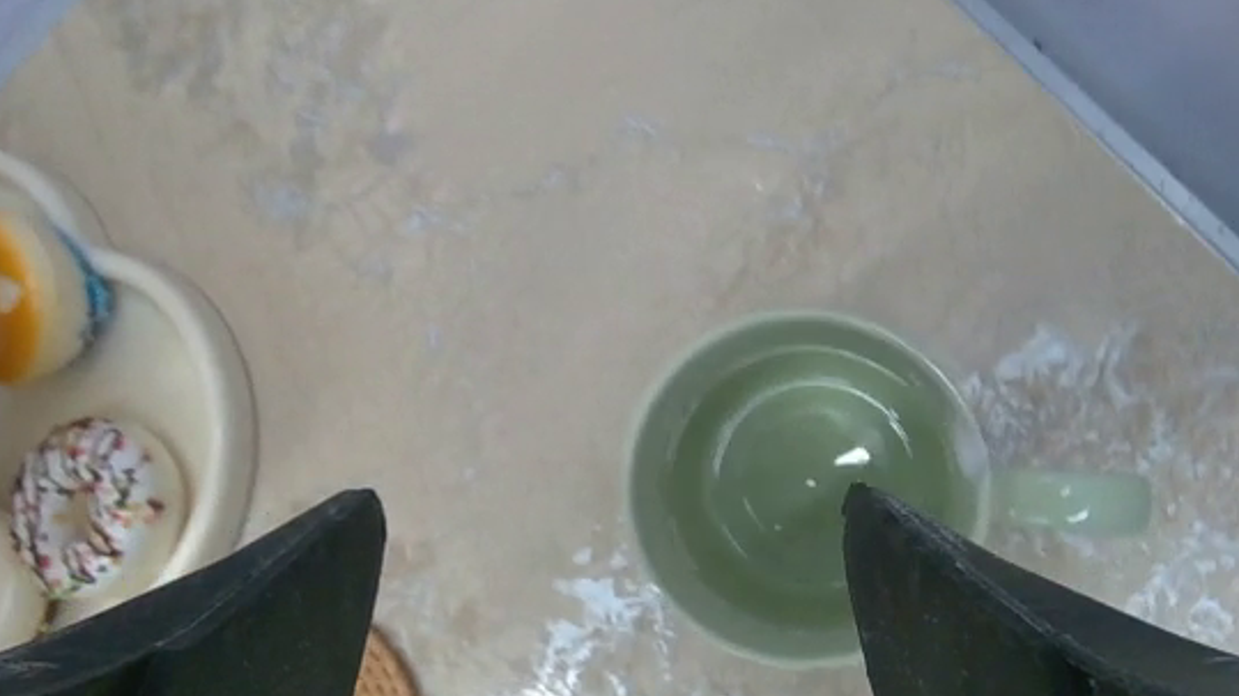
From the camera's view, does putting your hand on the left side of the sprinkled donut and pushing move the sprinkled donut toward the green mug?
[A] no [B] yes
B
If the arm must grab whichever item is horizontally nearer the left edge of the image, which does it take, the sprinkled donut or the green mug?
[A] the sprinkled donut [B] the green mug
A
To shove the orange-topped cake toward the middle of the image, which side of it do you press on, left or right?
[A] right [B] left
B
Would panning the wrist camera slightly right bring the orange-topped cake nearer the image centre?
[A] no [B] yes
A
